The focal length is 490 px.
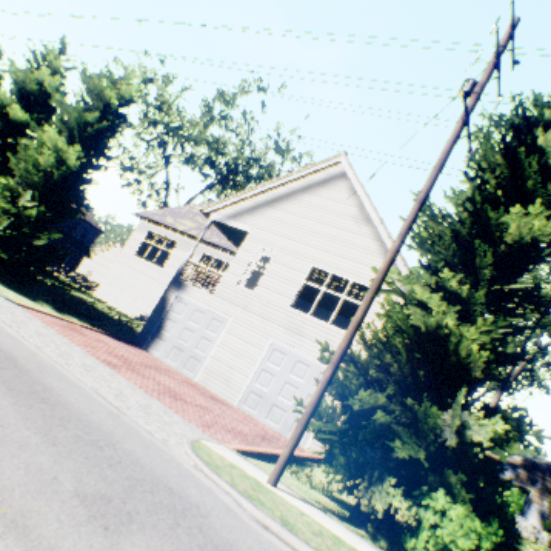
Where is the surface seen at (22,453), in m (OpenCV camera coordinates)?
(-2.44, 1.72, 4.69)

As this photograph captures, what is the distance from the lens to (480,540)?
339 inches

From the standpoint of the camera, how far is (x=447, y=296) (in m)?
11.5

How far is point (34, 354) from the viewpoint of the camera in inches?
383

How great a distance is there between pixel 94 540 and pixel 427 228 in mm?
11202

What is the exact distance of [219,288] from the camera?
69.7ft

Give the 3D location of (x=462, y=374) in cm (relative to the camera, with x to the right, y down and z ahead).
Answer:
(403, 216, 1047)

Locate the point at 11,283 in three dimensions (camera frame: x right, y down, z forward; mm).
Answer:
(-11031, 413, 20706)

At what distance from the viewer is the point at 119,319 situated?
2323cm

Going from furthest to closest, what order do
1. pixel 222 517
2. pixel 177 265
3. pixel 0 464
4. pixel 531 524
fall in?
pixel 531 524, pixel 177 265, pixel 222 517, pixel 0 464

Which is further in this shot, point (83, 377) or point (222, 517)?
point (83, 377)

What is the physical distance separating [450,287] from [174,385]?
31.9ft

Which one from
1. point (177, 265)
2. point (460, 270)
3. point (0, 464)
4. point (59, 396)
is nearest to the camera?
point (0, 464)

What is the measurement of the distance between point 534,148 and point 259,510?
10.1m

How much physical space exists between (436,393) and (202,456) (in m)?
5.67

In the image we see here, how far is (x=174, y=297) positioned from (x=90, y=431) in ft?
51.2

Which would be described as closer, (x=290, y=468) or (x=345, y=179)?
(x=290, y=468)

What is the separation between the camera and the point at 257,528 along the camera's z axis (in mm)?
6542

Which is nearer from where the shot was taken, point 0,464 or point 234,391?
point 0,464

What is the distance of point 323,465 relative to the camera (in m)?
16.4

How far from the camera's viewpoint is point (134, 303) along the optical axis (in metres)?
29.8

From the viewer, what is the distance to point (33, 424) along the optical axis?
223 inches

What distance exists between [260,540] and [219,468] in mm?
2375
